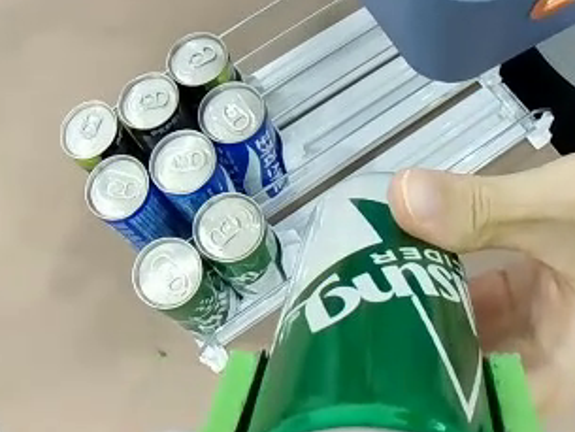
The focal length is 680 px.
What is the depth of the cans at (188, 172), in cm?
50.5
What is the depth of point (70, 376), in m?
0.58
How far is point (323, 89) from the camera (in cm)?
65.9
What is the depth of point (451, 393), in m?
0.11
